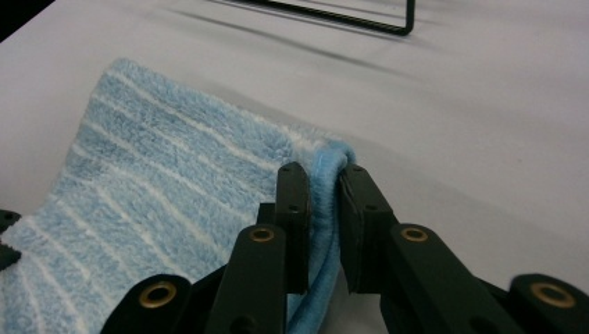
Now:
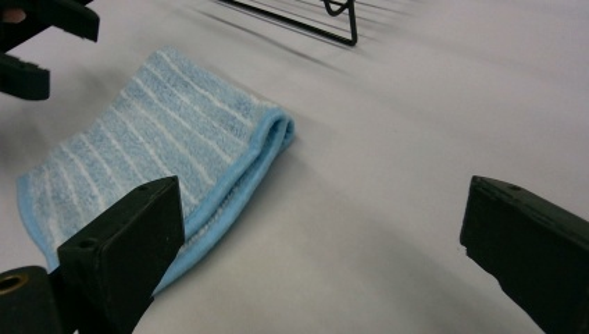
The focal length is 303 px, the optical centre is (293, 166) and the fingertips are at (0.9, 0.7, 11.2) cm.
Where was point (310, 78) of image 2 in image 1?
[357, 88]
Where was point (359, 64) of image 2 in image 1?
[421, 61]
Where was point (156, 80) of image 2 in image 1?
[123, 120]
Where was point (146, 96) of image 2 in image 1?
[119, 150]
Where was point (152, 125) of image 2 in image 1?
[140, 192]
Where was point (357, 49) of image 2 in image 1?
[413, 39]
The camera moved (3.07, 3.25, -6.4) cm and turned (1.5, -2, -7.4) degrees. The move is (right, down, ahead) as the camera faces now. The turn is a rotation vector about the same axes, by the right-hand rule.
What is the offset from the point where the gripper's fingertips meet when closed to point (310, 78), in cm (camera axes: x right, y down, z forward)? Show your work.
Same point in image 1: (357, 88)
Lens distortion: small
Corrected for the turn = (357, 88) rotated by (-1.5, 2, 7.4) degrees = (377, 105)
Shift in x = 377 - 310 = 67 px
Pixels from centre = 377 - 293 = 84 px
Depth = (focal length · move right - pixels from centre · move ahead) / shift = (303 · 3.07 - 84 · (-6.4)) / 67 = (930.21 - (-537.6)) / 67 = 1467.81 / 67 = 21.9 cm
Right of the camera = (x - centre x) · depth / focal length = (310 - 293) · 21.9 / 303 = 1.2 cm
Down from the camera = (y - centre y) · depth / focal length = (78 - 166) · 21.9 / 303 = -6.4 cm
Offset = (right, down, depth) - fingertips = (1.2, -6.4, 21.9) - (0.9, 0.7, 11.2) = (0.3, -7.1, 10.7) cm
Between the fingers? no
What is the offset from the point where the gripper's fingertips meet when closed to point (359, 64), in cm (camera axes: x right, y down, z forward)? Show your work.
Same point in image 1: (421, 61)
Lens distortion: small
Corrected for the turn = (421, 61) rotated by (-1.5, 2, 7.4) degrees = (445, 86)
Shift in x = 445 - 359 = 86 px
Pixels from centre = 445 - 293 = 152 px
Depth = (focal length · move right - pixels from centre · move ahead) / shift = (303 · 3.07 - 152 · (-6.4)) / 86 = (930.21 - (-972.8)) / 86 = 1903.01 / 86 = 22.1 cm
Right of the camera = (x - centre x) · depth / focal length = (359 - 293) · 22.1 / 303 = 4.8 cm
Down from the camera = (y - centre y) · depth / focal length = (64 - 166) · 22.1 / 303 = -7.4 cm
Offset = (right, down, depth) - fingertips = (4.8, -7.4, 22.1) - (0.9, 0.7, 11.2) = (3.9, -8.1, 10.9) cm
Between the fingers? no
